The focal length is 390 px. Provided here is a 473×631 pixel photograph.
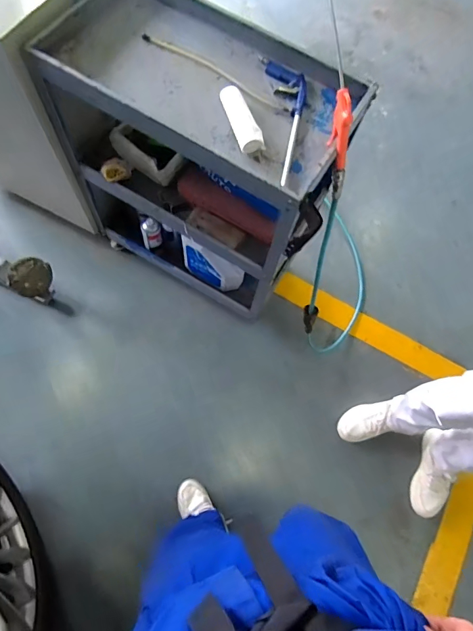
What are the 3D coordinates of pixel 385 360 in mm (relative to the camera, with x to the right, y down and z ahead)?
(569, 171, 1498)

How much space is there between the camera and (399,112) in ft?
6.90

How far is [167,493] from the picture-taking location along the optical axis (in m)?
1.28

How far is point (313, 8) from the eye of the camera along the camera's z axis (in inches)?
84.70

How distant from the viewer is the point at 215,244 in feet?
3.56

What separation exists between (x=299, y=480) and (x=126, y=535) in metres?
0.58

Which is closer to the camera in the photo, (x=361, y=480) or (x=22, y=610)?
(x=22, y=610)

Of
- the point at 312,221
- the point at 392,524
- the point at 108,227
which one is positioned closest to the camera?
the point at 312,221

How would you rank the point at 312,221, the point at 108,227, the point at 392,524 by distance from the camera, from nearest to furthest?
the point at 312,221 < the point at 392,524 < the point at 108,227

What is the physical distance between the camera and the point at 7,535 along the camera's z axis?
1.12m

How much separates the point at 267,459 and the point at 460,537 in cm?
70.3

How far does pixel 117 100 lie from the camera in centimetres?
80.1

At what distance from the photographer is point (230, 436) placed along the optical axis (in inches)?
53.30

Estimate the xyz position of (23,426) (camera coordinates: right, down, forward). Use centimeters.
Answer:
(-72.0, 37.6, 132.9)

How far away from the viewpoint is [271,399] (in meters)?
1.40

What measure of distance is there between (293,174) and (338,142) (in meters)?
0.11

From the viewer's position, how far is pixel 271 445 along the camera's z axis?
53.38 inches

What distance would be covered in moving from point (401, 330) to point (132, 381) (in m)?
1.08

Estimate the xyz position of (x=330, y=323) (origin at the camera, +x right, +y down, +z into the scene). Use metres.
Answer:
(0.370, 0.030, 1.546)

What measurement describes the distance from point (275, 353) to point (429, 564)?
2.768 feet

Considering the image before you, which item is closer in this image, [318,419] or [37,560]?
[37,560]

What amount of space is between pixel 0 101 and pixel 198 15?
2.099ft
